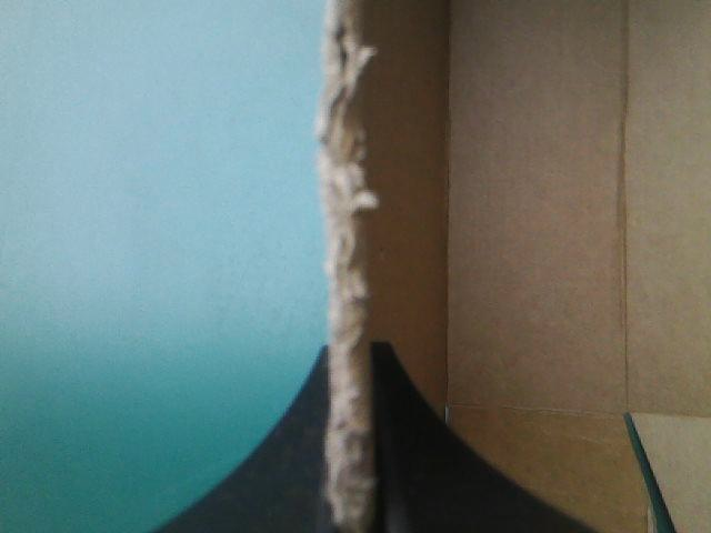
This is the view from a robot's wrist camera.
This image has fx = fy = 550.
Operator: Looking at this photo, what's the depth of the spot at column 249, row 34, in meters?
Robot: around 0.415m
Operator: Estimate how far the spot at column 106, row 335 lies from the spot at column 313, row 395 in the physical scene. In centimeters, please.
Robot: around 38.9cm
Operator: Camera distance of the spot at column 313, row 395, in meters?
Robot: around 0.094m
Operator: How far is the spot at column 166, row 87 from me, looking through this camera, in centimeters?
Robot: around 43.7cm
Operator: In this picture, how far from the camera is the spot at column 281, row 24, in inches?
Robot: around 16.0in
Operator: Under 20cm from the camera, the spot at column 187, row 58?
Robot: nope
